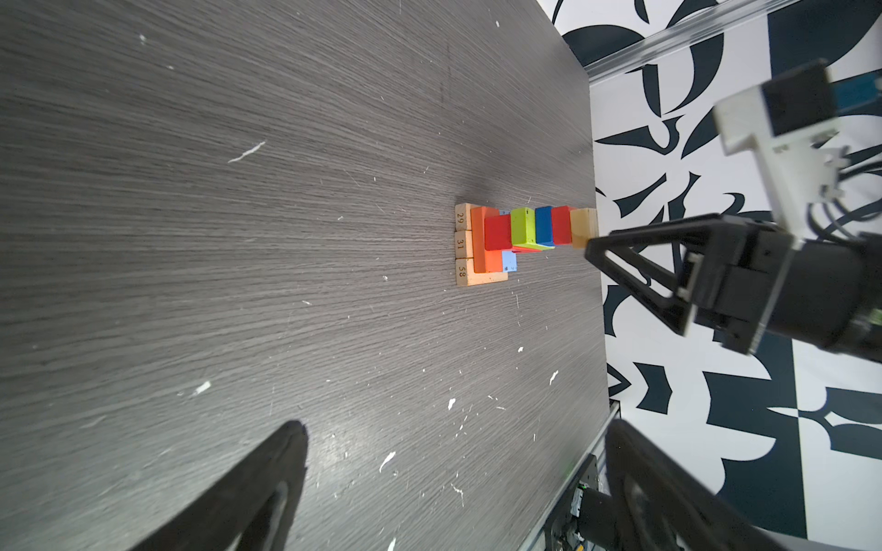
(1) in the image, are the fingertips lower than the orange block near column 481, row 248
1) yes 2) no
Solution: 1
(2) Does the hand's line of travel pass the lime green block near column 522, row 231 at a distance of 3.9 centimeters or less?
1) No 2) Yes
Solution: 1
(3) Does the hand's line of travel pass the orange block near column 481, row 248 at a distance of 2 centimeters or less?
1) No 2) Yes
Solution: 1
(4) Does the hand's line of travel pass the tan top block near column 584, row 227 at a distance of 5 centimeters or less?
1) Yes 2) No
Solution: 2
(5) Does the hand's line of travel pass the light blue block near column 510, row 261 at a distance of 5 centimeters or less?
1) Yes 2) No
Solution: 2
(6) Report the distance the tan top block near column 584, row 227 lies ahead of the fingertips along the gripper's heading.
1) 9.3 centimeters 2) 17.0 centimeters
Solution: 2
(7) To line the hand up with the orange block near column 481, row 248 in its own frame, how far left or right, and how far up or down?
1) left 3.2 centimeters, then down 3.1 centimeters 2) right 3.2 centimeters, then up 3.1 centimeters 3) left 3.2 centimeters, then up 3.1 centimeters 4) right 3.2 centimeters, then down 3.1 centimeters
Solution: 4
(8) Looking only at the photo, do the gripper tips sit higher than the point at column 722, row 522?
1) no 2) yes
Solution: 2
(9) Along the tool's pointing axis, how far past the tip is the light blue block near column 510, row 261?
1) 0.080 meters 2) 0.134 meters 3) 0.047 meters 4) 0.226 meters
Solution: 4
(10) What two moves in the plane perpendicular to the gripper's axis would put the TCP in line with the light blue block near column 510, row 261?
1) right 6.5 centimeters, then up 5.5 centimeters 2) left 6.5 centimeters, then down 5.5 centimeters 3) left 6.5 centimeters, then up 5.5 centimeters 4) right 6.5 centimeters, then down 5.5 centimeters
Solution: 4
